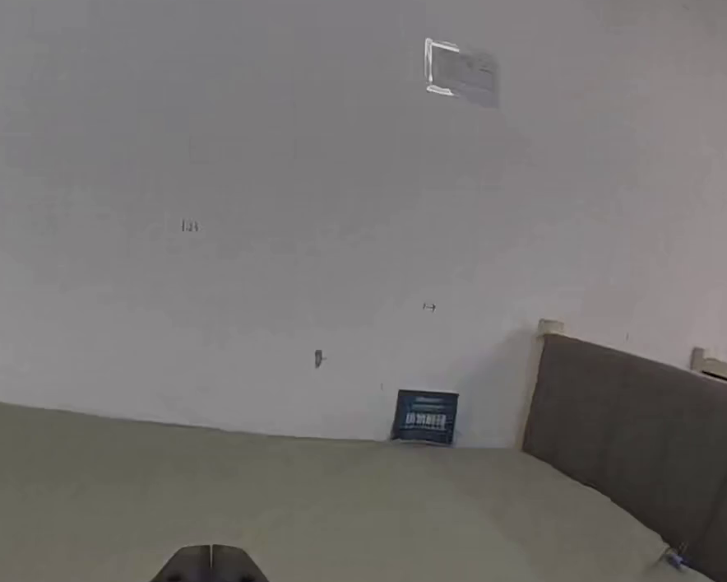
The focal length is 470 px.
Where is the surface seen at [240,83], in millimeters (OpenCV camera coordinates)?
(-264, -503, 1033)

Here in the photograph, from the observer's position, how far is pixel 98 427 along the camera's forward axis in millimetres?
848

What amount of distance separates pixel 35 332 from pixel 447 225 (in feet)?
3.48

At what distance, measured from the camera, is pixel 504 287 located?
125.1 cm

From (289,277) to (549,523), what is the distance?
757 millimetres

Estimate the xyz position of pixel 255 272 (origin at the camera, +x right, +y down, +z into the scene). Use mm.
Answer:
(-248, -44, 1065)

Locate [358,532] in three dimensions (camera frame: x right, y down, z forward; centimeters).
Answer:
(0.9, 35.8, 64.9)

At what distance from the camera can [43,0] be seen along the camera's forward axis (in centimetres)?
87.0

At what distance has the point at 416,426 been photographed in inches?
47.09

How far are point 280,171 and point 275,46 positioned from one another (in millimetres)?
324

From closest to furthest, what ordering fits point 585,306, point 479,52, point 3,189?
1. point 3,189
2. point 479,52
3. point 585,306

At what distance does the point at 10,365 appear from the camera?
89.6 cm

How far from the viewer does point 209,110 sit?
1016mm

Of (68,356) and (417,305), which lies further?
(417,305)

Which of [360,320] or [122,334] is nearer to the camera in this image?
[122,334]

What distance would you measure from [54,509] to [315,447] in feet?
1.92

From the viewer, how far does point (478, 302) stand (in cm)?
123.0

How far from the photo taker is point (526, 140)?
49.45 inches

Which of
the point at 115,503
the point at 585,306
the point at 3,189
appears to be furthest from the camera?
the point at 585,306

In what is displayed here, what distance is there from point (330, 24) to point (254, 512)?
1.11m

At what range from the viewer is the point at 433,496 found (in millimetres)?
813

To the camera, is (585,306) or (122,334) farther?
(585,306)

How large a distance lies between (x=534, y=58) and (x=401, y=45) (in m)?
0.43
